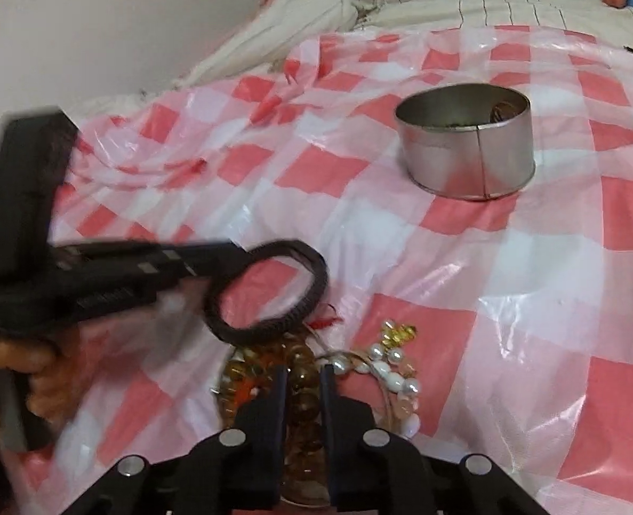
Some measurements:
**I'd like the distance from the camera to the spot at <62, 357>. Answer in mm. A rough figure will do.**
135 mm

**Is the spot at <525, 345> nearer the camera than the spot at <455, 137>, or is it the reverse?**
the spot at <525, 345>

**From where the camera is, is the spot at <397, 464> the more distant one compared to the spot at <262, 204>? Return a boolean.**
false

**Out of the spot at <363, 262> and the spot at <269, 417>, which is closer in?**
the spot at <269, 417>

